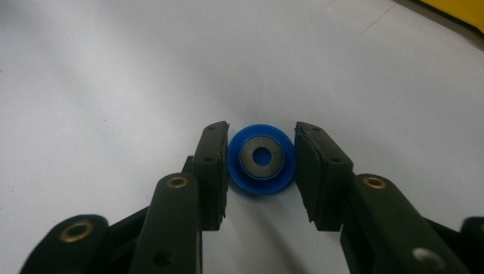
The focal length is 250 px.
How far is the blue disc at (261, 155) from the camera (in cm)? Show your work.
Physical size ≈ 2.6 cm
Endpoints: (261, 125), (261, 194)
Size in the image = 194 − 125 = 69 px
Distance = focal length × physical size ÷ size in the image = 250 × 2.6 ÷ 69 = 9.4 cm
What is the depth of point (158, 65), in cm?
13.9
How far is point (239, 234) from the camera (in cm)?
9.8
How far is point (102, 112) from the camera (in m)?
0.124
